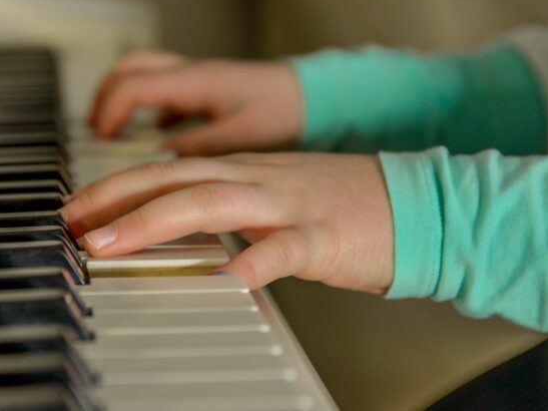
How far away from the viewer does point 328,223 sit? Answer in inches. 16 inches or so.
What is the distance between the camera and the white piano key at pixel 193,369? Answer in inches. 14 inches from the camera.
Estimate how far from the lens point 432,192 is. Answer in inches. Maybe 17 inches.
